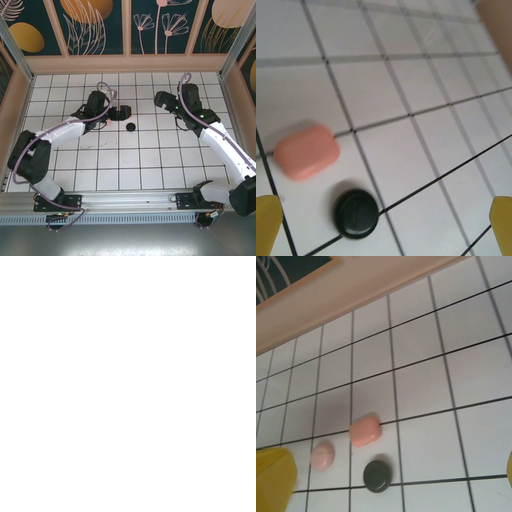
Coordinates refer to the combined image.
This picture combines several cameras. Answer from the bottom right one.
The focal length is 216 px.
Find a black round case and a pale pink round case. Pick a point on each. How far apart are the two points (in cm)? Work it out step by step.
Black round case: pixel (378, 475), depth ≈ 33.5 cm
Pale pink round case: pixel (322, 455), depth ≈ 40.6 cm
Offset across the image ≈ 11.1 cm
Depth offset = 40.6 − 33.5 = 7.1 cm
Distance = √(offset across the image² + depth offset²) = √(11.1² + 7.1²) = 13.2 cm
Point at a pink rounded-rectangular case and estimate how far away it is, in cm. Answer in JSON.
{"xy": [365, 431], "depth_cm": 37.2}
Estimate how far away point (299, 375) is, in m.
0.55
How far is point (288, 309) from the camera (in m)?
0.56
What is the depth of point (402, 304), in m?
0.47
